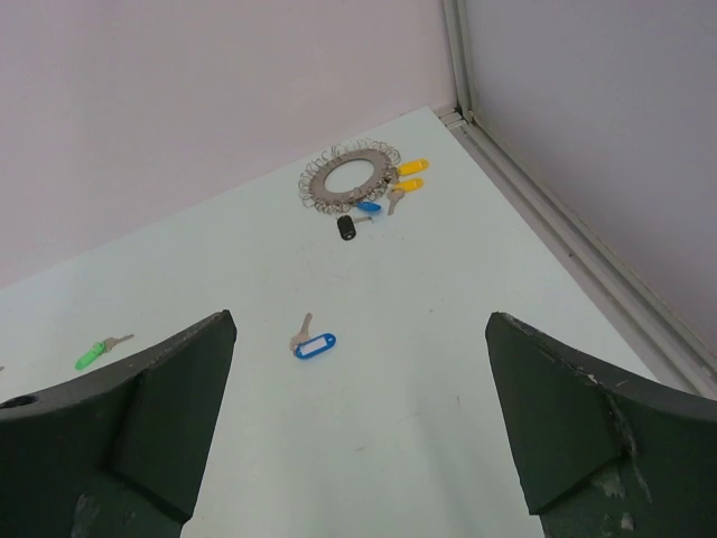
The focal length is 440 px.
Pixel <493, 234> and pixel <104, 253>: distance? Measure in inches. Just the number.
25.9

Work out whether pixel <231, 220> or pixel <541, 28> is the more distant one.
pixel <231, 220>

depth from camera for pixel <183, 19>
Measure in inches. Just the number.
23.0

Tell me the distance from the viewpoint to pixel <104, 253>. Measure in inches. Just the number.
30.2

